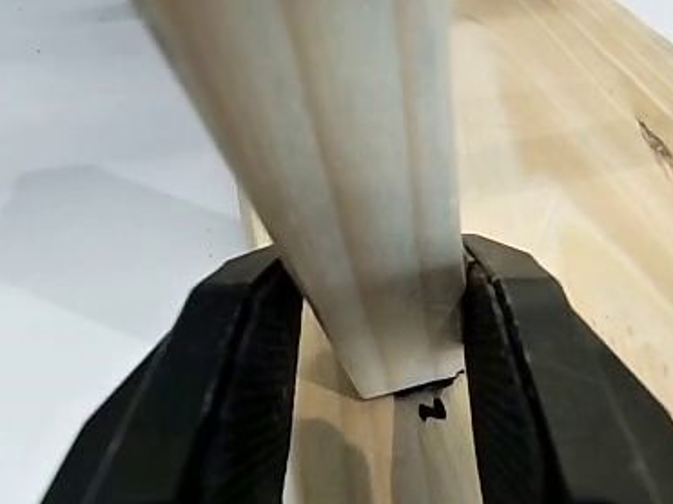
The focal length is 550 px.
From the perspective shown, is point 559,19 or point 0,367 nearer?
point 0,367

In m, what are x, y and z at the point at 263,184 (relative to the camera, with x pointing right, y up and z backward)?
(-0.008, 0.008, -0.063)

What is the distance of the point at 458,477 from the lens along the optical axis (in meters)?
0.10

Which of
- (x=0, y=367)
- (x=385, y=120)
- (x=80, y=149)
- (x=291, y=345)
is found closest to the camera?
(x=385, y=120)

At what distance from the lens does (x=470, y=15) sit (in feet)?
0.77

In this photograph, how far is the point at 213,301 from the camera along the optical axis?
0.236 ft

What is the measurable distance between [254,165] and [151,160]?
141 mm

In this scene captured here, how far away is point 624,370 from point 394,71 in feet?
0.14

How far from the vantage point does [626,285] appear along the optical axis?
12.7 cm

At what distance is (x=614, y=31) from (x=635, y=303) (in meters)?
0.14

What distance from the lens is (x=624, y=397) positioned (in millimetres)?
58

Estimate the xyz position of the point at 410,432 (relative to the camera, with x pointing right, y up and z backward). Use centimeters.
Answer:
(1.5, -3.6, -11.0)

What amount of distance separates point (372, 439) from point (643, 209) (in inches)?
3.79

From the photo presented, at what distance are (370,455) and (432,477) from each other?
1.2 centimetres

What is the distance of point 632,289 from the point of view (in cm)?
12.6

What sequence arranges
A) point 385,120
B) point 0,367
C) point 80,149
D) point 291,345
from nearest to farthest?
1. point 385,120
2. point 291,345
3. point 0,367
4. point 80,149

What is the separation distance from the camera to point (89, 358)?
0.14m

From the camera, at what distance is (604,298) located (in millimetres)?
125

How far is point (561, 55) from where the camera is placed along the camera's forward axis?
0.21 m

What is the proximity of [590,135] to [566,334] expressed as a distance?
12.7 cm

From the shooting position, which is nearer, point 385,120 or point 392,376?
point 385,120

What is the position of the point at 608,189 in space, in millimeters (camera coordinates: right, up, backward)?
(77, 18, -151)

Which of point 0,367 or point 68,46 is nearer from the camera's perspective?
point 0,367
